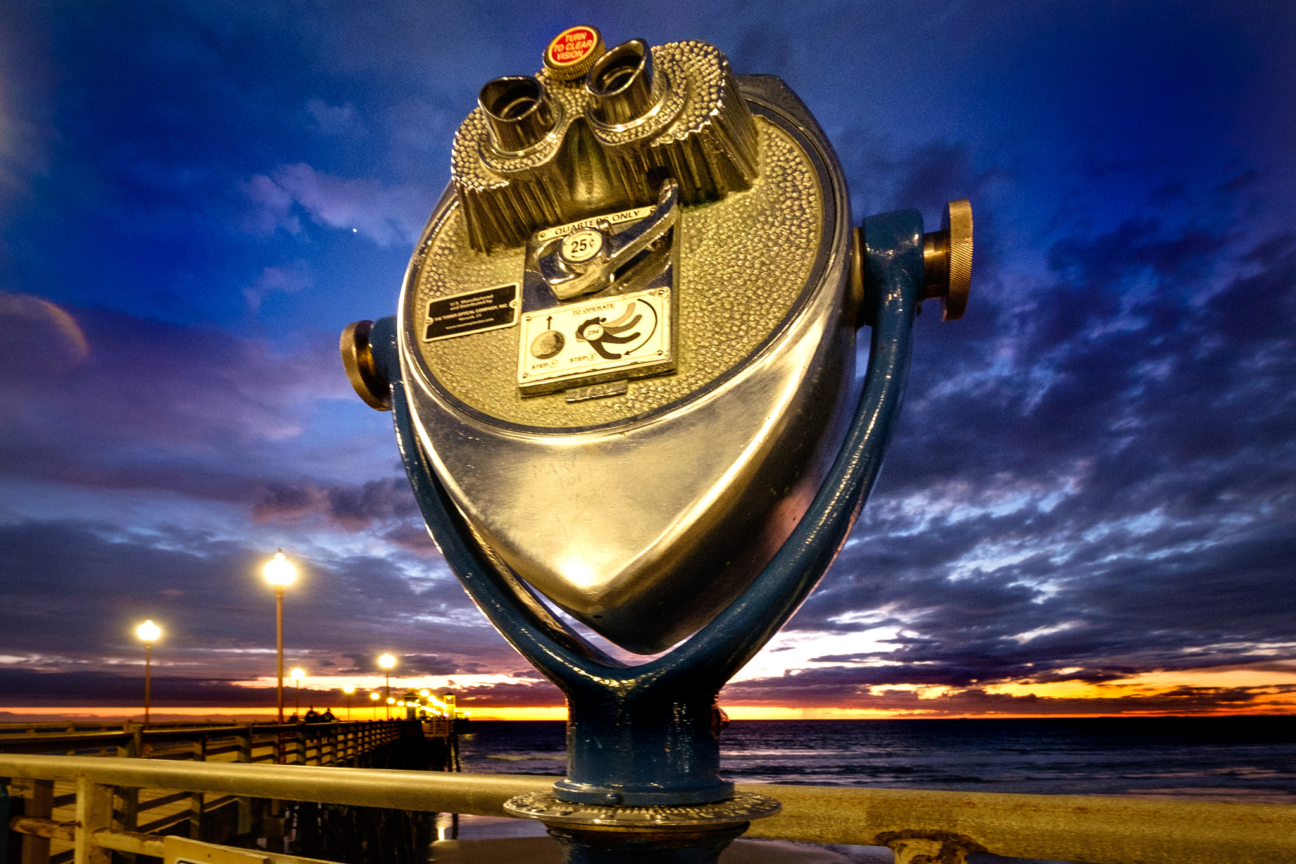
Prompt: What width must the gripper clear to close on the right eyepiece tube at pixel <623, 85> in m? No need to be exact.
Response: approximately 0.04m

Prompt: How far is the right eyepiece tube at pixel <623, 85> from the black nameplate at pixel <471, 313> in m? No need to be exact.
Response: approximately 0.16m

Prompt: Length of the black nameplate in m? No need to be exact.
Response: approximately 0.06m

